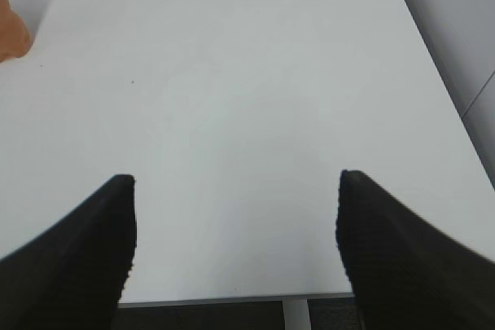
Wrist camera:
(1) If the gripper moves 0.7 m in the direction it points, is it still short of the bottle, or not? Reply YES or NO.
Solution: NO
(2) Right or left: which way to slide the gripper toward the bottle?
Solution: Measured against the claw, the bottle lies left.
